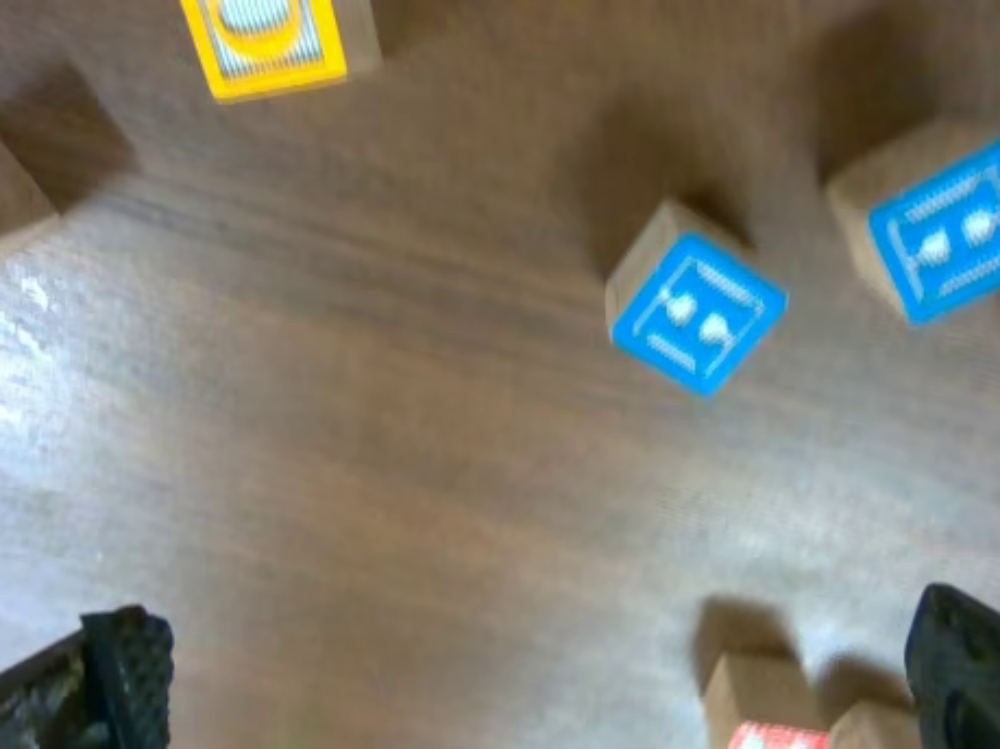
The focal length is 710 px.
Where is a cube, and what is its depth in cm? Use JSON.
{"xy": [935, 203], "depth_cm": 14.5}
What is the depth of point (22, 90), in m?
0.180
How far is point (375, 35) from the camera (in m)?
0.164
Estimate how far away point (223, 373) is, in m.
0.215
